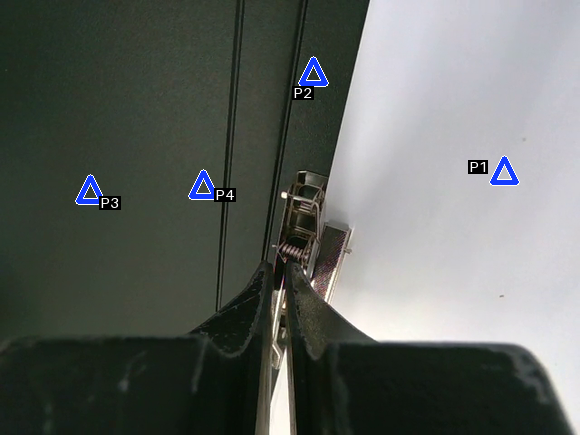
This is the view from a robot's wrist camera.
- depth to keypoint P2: 156 millimeters.
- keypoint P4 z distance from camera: 193 millimeters.
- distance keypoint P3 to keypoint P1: 219 millimeters.
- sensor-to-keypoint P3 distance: 200 millimeters.
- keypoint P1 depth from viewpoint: 170 millimeters.
